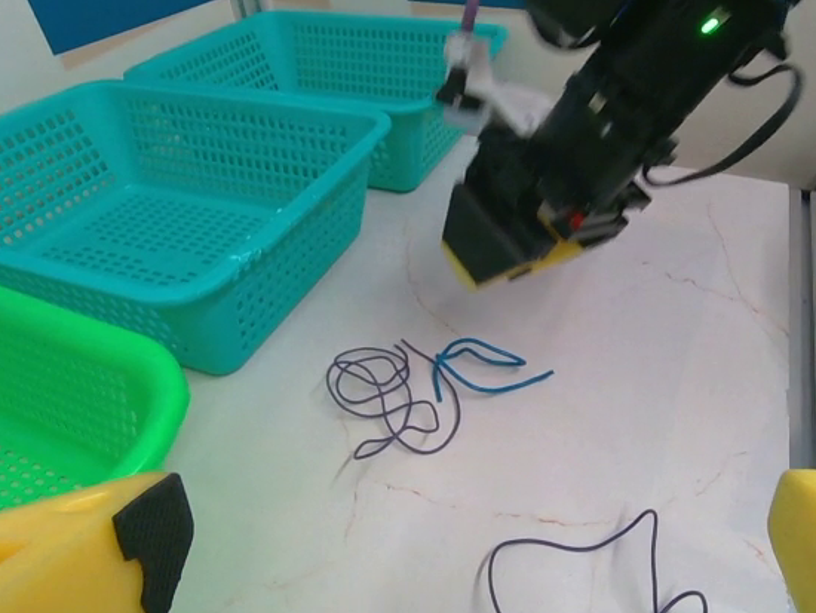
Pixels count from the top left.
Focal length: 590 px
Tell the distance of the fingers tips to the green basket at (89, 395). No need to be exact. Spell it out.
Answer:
Thirty centimetres
